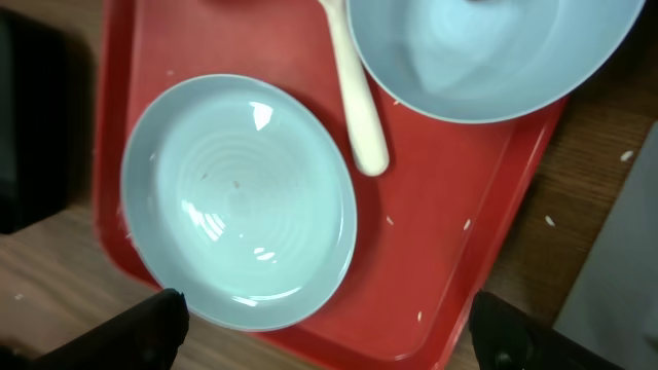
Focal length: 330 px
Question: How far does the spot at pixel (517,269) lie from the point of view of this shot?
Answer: 20.8 centimetres

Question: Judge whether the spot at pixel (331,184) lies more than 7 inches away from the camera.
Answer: yes

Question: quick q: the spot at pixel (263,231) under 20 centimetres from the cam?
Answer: no

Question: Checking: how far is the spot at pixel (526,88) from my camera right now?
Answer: 15.9 centimetres

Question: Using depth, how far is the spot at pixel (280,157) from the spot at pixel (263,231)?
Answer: 5.8 centimetres

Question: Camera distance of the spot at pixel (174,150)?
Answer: 25.5 centimetres

